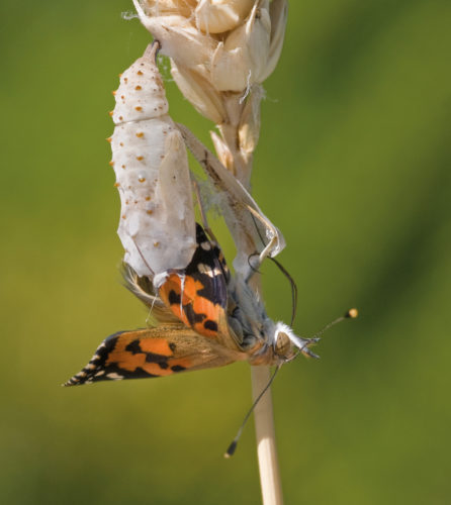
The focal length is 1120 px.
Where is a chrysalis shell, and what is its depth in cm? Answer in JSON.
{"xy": [152, 173], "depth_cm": 11.5}
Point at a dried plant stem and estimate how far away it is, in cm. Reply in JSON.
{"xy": [257, 373], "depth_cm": 11.5}
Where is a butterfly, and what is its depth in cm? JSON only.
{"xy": [194, 324], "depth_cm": 11.2}
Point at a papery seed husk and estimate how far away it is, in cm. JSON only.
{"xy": [199, 93], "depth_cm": 11.6}
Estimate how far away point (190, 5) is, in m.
0.114
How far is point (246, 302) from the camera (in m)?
0.119
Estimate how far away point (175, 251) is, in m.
0.116
